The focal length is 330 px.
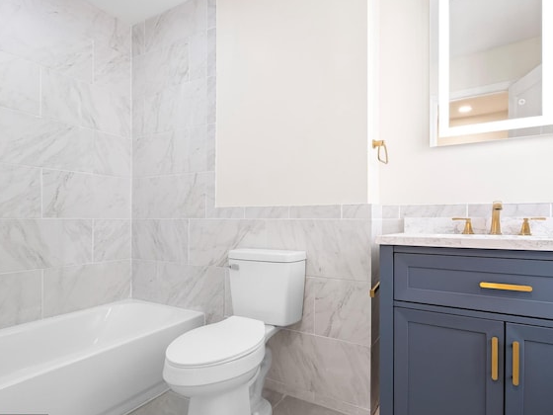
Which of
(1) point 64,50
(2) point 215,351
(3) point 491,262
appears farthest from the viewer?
(1) point 64,50

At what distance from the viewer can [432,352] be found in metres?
1.17

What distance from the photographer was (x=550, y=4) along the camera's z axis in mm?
1418

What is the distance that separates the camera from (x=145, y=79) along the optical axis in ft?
8.15

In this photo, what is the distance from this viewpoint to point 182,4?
231cm

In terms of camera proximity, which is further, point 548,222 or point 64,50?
point 64,50

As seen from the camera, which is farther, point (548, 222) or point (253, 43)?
point (253, 43)

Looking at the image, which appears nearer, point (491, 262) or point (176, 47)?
point (491, 262)

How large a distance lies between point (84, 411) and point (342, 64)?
80.2 inches

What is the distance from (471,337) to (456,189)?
79cm

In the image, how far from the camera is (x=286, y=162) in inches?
73.7

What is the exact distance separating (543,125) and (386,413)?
4.59 ft

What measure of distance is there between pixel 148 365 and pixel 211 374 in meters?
0.75

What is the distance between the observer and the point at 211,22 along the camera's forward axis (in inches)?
85.8

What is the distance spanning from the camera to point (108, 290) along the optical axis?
2407mm

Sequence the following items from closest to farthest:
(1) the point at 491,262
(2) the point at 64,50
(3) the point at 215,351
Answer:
(1) the point at 491,262 < (3) the point at 215,351 < (2) the point at 64,50

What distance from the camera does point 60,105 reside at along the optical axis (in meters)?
2.12

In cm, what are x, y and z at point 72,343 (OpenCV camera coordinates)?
(-125, 83, 208)

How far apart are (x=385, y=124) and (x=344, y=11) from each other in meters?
0.62

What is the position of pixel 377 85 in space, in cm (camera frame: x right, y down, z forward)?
(56, -68, 181)

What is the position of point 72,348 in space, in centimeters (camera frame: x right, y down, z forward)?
(-124, 86, 207)

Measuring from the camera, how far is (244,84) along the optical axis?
203 cm

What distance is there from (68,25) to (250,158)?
1481 millimetres
